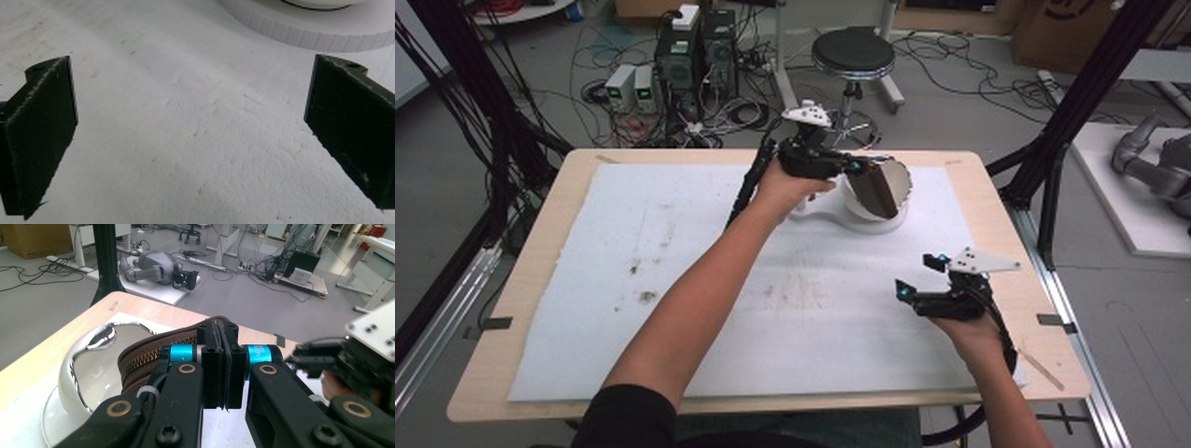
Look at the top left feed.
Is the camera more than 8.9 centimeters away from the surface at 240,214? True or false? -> True.
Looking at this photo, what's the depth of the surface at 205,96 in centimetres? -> 20 centimeters.
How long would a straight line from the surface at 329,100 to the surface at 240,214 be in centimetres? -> 7 centimeters.
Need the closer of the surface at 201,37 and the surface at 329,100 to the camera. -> The surface at 329,100.
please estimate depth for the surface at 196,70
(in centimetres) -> 21 centimeters.
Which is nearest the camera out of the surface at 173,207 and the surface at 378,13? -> The surface at 173,207.
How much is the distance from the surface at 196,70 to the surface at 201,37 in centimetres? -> 4 centimeters.
